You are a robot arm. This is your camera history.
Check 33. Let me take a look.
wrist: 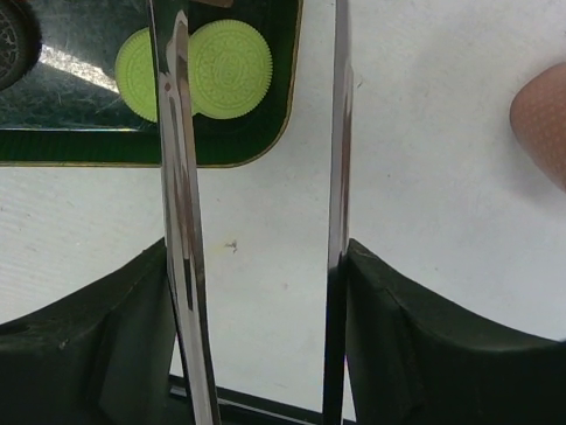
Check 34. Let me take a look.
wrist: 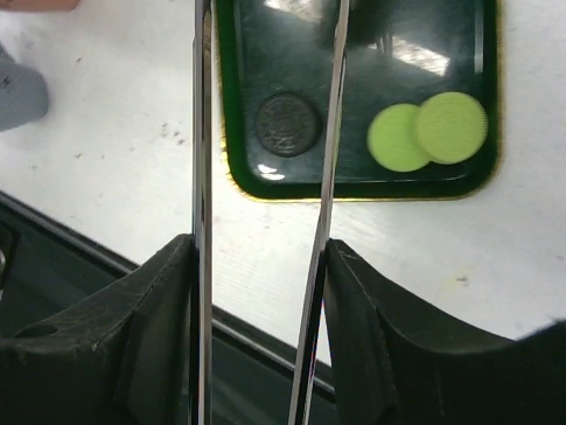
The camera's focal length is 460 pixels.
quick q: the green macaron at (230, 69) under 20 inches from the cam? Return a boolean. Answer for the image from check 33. True
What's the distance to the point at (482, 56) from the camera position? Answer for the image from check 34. Approximately 11.1 inches.
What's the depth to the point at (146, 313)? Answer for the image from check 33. Approximately 4.1 inches.
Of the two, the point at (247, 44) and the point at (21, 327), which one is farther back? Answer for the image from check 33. The point at (247, 44).
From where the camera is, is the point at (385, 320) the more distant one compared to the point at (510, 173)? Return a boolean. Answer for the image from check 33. False
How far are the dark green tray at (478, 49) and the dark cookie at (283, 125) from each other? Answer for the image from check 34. Approximately 5.2 inches.
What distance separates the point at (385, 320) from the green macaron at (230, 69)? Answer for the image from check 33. Approximately 5.8 inches.
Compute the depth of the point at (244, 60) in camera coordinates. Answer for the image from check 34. Approximately 12.8 inches.
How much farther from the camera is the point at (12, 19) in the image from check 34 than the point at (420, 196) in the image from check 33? 3.8 inches.
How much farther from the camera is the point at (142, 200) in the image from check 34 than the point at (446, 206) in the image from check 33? 3.5 inches.
